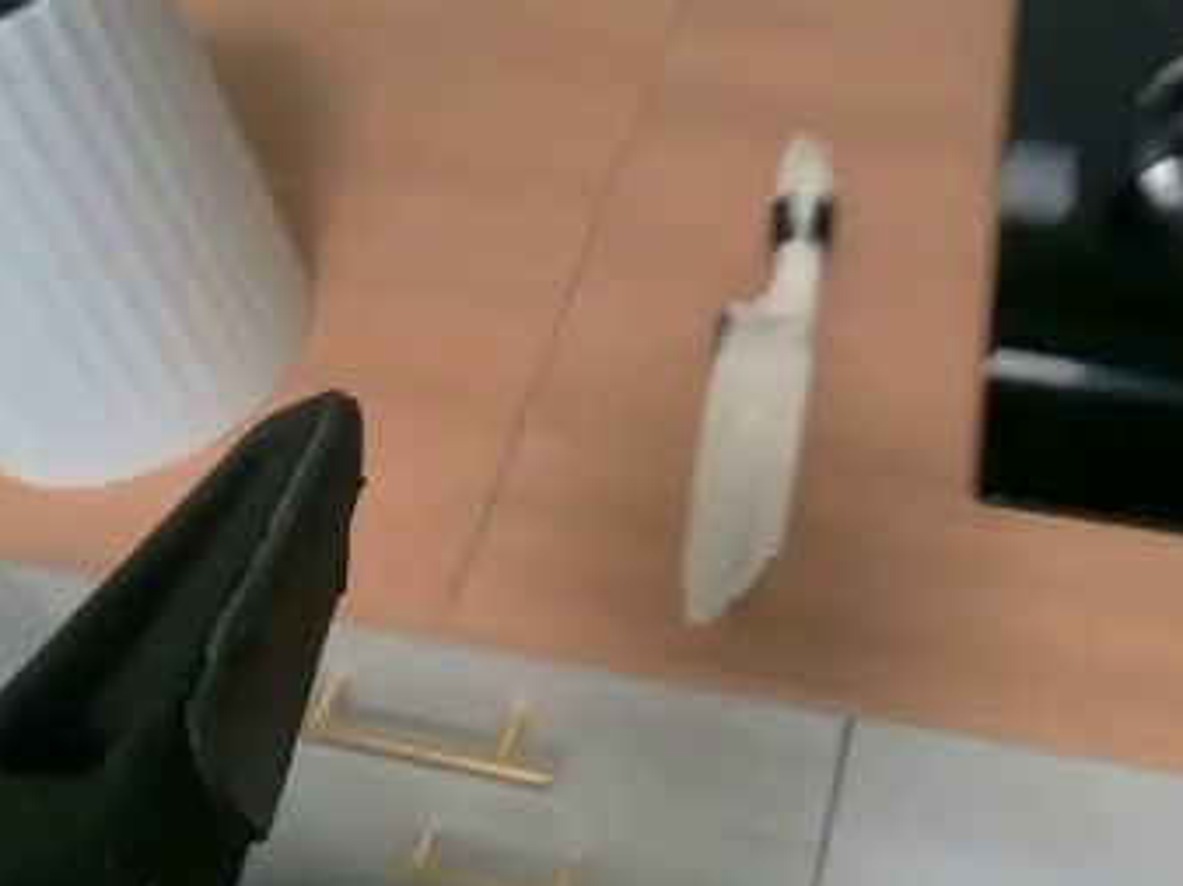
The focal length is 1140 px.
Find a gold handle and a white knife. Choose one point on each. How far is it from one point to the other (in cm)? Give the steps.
Gold handle: at (498, 761), depth ≈ 53.0 cm
White knife: at (764, 351), depth ≈ 49.0 cm
Offset in the image plane ≈ 22.3 cm
Depth offset = 53.0 - 49.0 = 4.0 cm
Total distance = sqrt(offset in the image plane^2 + depth offset^2) = sqrt(22.3^2 + 4.0^2) = 22.7 cm
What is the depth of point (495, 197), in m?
0.561
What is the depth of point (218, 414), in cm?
48.3
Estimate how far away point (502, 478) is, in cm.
47.4
